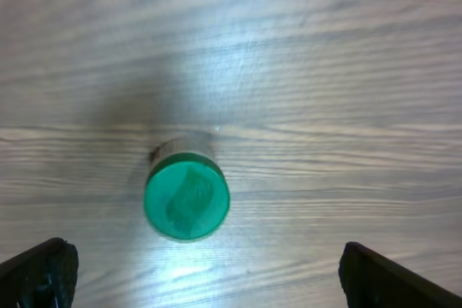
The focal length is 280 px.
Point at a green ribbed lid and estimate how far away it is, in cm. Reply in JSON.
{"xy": [186, 196], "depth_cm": 20.9}
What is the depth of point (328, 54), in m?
0.28
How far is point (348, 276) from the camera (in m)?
0.09
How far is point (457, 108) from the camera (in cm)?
30.8
